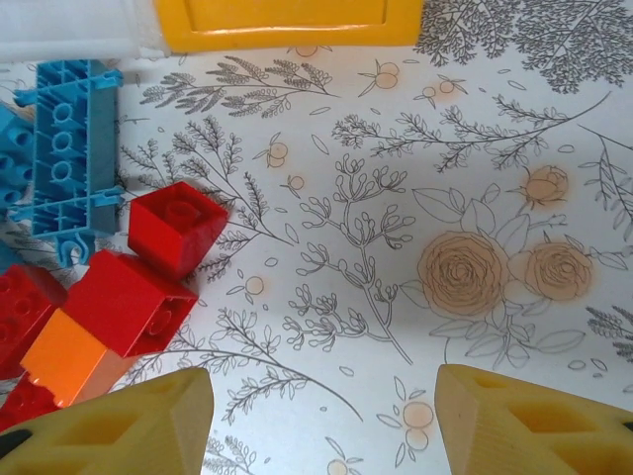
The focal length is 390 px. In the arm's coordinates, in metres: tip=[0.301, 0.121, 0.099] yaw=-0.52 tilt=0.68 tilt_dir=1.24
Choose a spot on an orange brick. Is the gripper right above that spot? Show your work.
Orange brick: at (66, 361)
Where the gripper would land: (352, 357)
Offset right in the image ≈ -0.118 m
Offset up in the image ≈ 0.001 m
Image right, in the arm's axes = (cos(yaw), sin(yaw)) = (cos(-0.52), sin(-0.52)) = (0.868, -0.497)
Image up, in the arm's axes = (-sin(yaw), cos(yaw)) = (0.497, 0.868)
Move = offset right * image right + offset up * image up = -0.118 * (0.868, -0.497) + 0.001 * (0.497, 0.868) = (-0.102, 0.060) m
Goal = tip + move = (0.301, 0.121) + (-0.102, 0.060) = (0.199, 0.181) m
Distance to move = sqrt((-0.102)^2 + 0.060^2) = 0.118 m
Lined up (within 0.02 m)? 0.118 >= 0.02, so no
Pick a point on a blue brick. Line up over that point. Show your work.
Blue brick: at (75, 193)
Where the gripper would land: (352, 357)
Offset right in the image ≈ -0.132 m
Offset up in the image ≈ 0.080 m
Image right, in the arm's axes = (cos(yaw), sin(yaw)) = (cos(-0.52), sin(-0.52)) = (0.868, -0.497)
Image up, in the arm's axes = (-sin(yaw), cos(yaw)) = (0.497, 0.868)
Move = offset right * image right + offset up * image up = -0.132 * (0.868, -0.497) + 0.080 * (0.497, 0.868) = (-0.075, 0.135) m
Goal = tip + move = (0.301, 0.121) + (-0.075, 0.135) = (0.226, 0.256) m
Distance to move = sqrt((-0.075)^2 + 0.135^2) = 0.154 m
Lined up before moving (within 0.02 m)? 0.154 >= 0.02, so no
